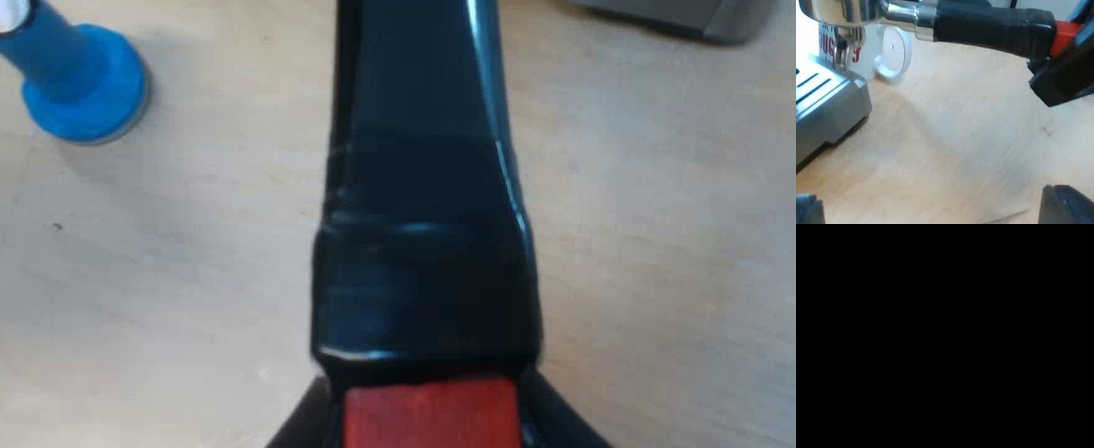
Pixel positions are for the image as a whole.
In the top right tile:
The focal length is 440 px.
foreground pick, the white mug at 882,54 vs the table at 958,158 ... the table
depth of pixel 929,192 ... 0.437m
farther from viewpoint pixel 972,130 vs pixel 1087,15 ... pixel 972,130
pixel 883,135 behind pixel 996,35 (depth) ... 0.208m
